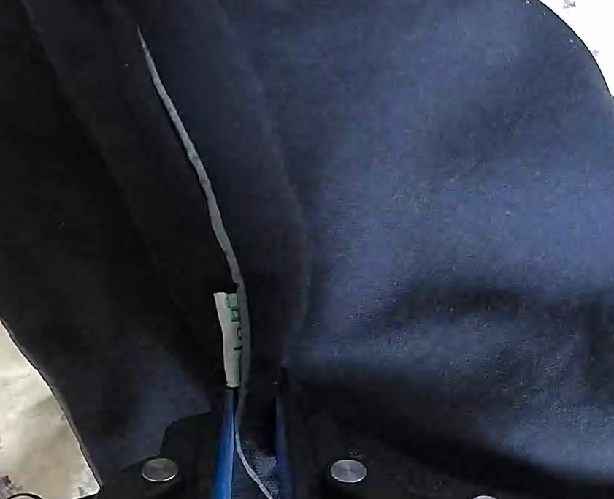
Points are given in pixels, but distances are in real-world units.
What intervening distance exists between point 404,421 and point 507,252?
6.0cm

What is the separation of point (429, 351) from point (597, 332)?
72mm

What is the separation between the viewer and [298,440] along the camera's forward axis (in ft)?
0.297

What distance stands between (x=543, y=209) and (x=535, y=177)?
11mm

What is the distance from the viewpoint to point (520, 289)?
13.3 centimetres

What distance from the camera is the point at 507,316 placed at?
0.132 meters

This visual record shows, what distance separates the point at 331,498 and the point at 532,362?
90mm

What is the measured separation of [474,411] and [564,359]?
0.043 metres

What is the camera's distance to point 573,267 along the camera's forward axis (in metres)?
0.138

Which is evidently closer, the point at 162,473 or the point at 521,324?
the point at 162,473

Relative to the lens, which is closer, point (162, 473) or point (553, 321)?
point (162, 473)

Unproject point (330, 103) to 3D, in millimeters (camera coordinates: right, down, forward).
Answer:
(8, -45, 135)

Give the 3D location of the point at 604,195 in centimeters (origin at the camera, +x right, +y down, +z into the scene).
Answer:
(11.5, -2.2, 14.5)

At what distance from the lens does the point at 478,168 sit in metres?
0.137

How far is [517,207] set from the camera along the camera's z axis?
13.5 centimetres

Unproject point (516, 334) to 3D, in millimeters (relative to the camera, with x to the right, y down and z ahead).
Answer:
(68, 26, 131)

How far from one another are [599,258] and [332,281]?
0.337 ft

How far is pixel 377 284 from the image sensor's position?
0.129m

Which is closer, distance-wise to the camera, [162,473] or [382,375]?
[162,473]

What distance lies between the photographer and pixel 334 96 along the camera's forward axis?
0.136 meters

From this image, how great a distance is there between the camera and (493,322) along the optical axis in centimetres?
13.1
